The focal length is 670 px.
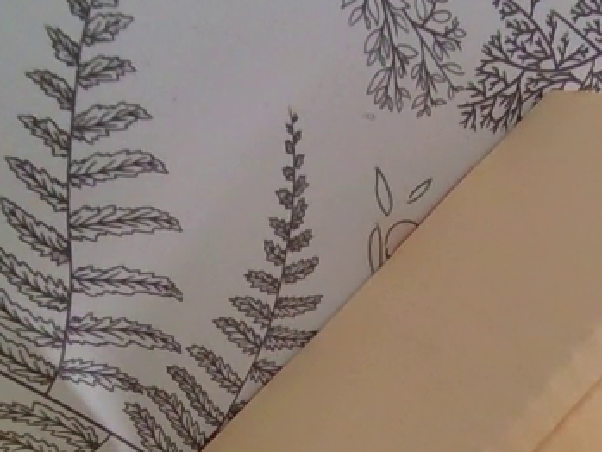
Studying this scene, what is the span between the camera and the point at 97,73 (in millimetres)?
82

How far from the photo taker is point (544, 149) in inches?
3.95

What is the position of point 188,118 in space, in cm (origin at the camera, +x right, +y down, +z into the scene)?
(-1.4, -1.3, 8.8)

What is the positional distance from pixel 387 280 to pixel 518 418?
0.04 m

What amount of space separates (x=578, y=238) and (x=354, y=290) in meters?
0.04

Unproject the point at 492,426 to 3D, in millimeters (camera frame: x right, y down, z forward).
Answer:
(21, 22, 72)

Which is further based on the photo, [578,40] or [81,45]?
[578,40]

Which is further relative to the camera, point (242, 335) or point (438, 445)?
point (242, 335)

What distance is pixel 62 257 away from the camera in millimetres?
86

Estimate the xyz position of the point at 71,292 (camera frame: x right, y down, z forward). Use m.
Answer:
(-0.029, 0.009, 0.087)

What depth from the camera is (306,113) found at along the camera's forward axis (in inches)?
3.71

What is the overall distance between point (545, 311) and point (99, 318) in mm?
57

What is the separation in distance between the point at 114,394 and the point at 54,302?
16mm

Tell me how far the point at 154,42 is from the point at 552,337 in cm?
5.9

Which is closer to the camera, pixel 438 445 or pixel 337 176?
pixel 438 445

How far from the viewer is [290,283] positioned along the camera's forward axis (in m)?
0.10

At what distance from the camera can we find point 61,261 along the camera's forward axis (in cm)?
8.6

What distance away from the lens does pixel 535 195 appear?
94mm

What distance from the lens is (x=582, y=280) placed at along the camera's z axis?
79 millimetres

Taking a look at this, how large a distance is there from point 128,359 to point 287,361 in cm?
2.5

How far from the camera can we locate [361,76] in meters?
0.10
